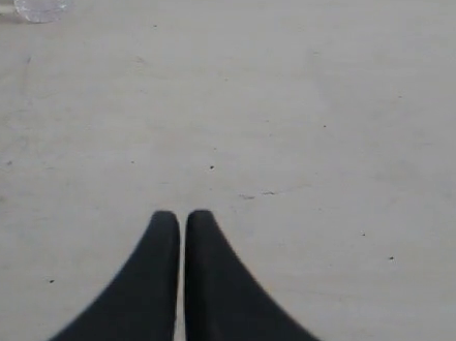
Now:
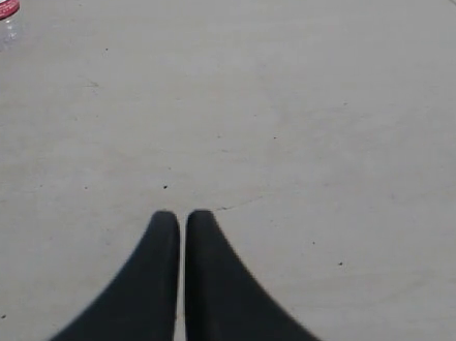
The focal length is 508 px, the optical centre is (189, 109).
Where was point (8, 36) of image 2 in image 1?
[59, 7]
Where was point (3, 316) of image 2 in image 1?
[51, 281]
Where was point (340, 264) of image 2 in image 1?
[391, 258]
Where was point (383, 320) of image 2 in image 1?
[431, 319]
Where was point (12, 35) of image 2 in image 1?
[63, 6]
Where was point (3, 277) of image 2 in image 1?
[51, 243]
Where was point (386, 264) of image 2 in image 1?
[436, 262]
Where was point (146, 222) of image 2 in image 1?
[191, 201]
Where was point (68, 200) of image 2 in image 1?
[115, 173]
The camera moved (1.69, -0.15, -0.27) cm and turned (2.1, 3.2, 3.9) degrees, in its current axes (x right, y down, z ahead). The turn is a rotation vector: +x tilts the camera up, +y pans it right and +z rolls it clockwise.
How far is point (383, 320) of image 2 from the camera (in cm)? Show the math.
In image 1: (431, 319)
Lens distortion: small
Without the rotation = (431, 319) rotated by (-2.1, -3.2, -3.9) degrees = (414, 320)
Disparity in x = 414 - 383 = 31 px
Pixels from centre = 414 - 189 = 225 px
Depth = (focal length * move right - pixels from centre * move ahead) / disparity = (508 * 1.69 - 225 * (-0.27)) / 31 = (858.52 - (-60.75)) / 31 = 919.27 / 31 = 29.7 cm
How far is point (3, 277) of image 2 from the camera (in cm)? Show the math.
In image 1: (51, 243)
Lens distortion: small
Without the rotation = (51, 243) rotated by (-2.1, -3.2, -3.9) degrees = (29, 276)
Disparity in x = 29 - 3 = 26 px
Pixels from centre = 29 - 189 = -160 px
Depth = (focal length * move right - pixels from centre * move ahead) / disparity = (508 * 1.69 - (-160) * (-0.27)) / 26 = (858.52 - 43.2) / 26 = 815.32 / 26 = 31.4 cm
